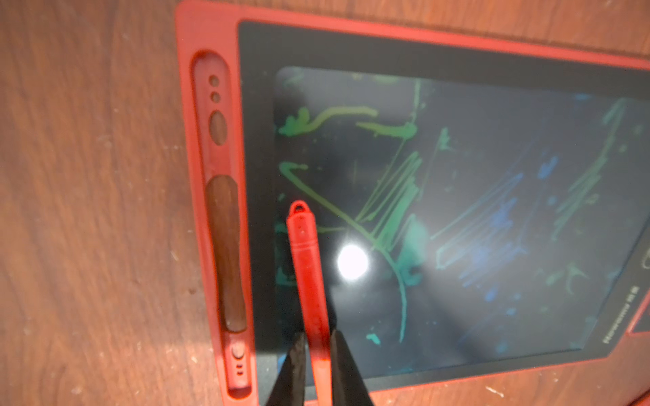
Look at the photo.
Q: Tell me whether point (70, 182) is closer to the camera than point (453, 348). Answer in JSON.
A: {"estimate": true}
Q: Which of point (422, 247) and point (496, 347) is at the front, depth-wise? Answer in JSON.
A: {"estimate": "point (422, 247)"}
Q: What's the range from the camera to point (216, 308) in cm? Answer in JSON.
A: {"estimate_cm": 8.6}
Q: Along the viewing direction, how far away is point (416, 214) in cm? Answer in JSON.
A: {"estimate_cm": 8.7}
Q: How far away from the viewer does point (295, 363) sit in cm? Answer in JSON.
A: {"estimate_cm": 7.4}
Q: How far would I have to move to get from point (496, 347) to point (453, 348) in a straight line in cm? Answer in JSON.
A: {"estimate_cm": 2.7}
